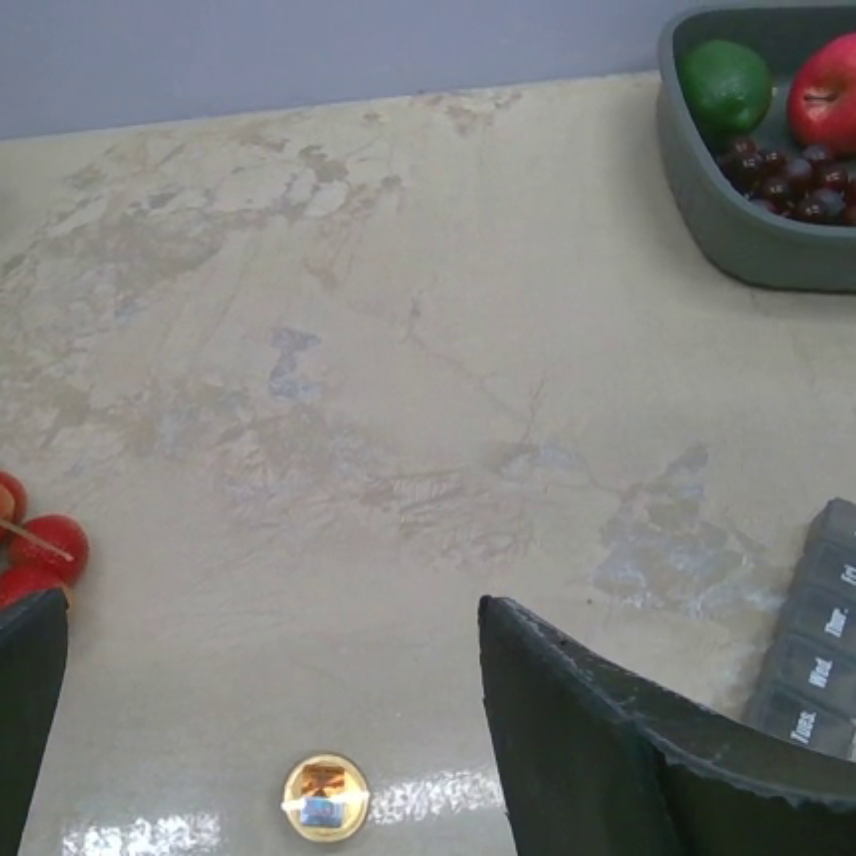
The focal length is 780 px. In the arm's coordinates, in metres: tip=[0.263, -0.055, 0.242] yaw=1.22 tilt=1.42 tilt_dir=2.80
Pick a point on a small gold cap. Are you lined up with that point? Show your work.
Small gold cap: at (323, 795)
Going straight down, the gripper lands at: (314, 818)
Offset right in the picture ≈ 0.004 m
Offset up in the picture ≈ 0.010 m
Picture right, in the arm's axes = (cos(yaw), sin(yaw)) = (cos(1.22), sin(1.22)) = (0.344, 0.939)
Picture up, in the arm's axes = (-sin(yaw), cos(yaw)) = (-0.939, 0.344)
Move = offset right × picture right + offset up × picture up = 0.004 × (0.344, 0.939) + 0.010 × (-0.939, 0.344) = (-0.008, 0.007) m
Target = tip + move = (0.263, -0.055) + (-0.008, 0.007) = (0.255, -0.048) m
Distance to move = √((-0.008)² + 0.007²) = 0.011 m
Lined up (within 0.02 m)? 0.011 < 0.02, so yes
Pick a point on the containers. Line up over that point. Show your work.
Containers: at (839, 628)
Going straight down, the gripper lands at: (314, 818)
Offset right in the picture ≈ 0.245 m
Offset up in the picture ≈ 0.078 m
Picture right, in the arm's axes = (cos(yaw), sin(yaw)) = (cos(1.22), sin(1.22)) = (0.344, 0.939)
Picture up, in the arm's axes = (-sin(yaw), cos(yaw)) = (-0.939, 0.344)
Move = offset right × picture right + offset up × picture up = 0.245 × (0.344, 0.939) + 0.078 × (-0.939, 0.344) = (0.011, 0.257) m
Target = tip + move = (0.263, -0.055) + (0.011, 0.257) = (0.274, 0.202) m
Distance to move = √(0.011² + 0.257²) = 0.257 m
Already lined up (within 0.02 m)? 0.257 ≥ 0.02, so no
